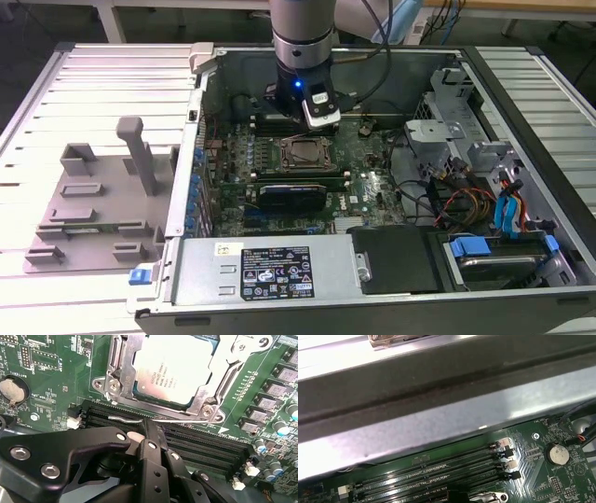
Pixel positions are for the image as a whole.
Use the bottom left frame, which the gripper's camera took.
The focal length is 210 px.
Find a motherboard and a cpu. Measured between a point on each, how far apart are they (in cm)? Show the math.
Motherboard: at (36, 369), depth ≈ 15.6 cm
Cpu: at (173, 366), depth ≈ 13.3 cm
Difference in the image plane ≈ 9.9 cm
Depth difference = 15.6 − 13.3 = 2.3 cm
Straight-line distance = √(difference in the image plane² + depth difference²) = √(9.9² + 2.3²) = 10.2 cm
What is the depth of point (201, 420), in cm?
16.2
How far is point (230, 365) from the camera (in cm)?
13.0
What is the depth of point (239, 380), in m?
0.141
